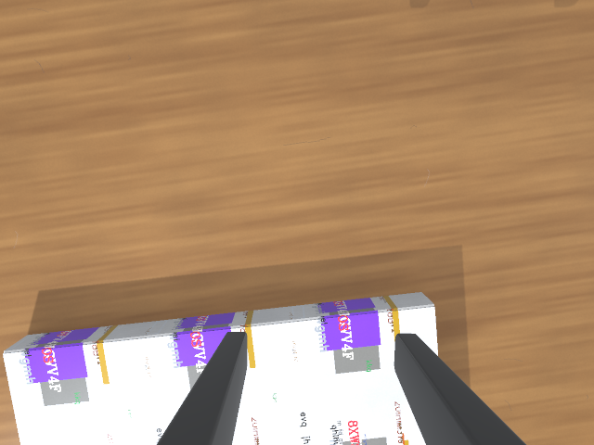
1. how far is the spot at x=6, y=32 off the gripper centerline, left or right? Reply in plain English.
From here, 15.3 centimeters left.
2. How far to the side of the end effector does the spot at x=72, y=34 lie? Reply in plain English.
For the spot at x=72, y=34: 12.0 centimeters left.
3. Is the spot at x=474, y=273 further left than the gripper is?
No.
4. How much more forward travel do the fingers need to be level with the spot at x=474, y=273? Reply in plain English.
10.0 centimeters in the pointing direction.
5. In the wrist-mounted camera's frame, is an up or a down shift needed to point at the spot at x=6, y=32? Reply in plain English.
It's up.
